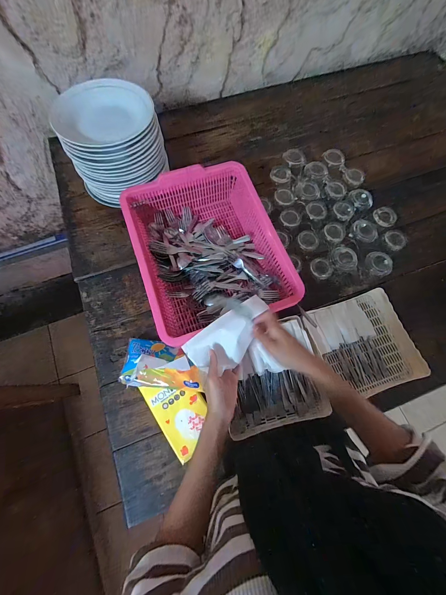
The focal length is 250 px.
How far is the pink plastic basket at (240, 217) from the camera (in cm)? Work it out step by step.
Edge pixels: (124, 190), (179, 347)
Physical size ~ 40.3 cm
Size in the image = sqrt((179 - 124)**2 + (347 - 190)**2) = 166 px
Depth = focal length * physical size / size in the image = 250 * 40.3 / 166 = 60.7 cm
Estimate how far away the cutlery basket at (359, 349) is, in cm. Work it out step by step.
Edge pixels: (338, 302), (390, 389)
Physical size ~ 23.2 cm
Size in the image = sqrt((390 - 338)**2 + (389 - 302)**2) = 101 px
Depth = focal length * physical size / size in the image = 250 * 23.2 / 101 = 57.4 cm
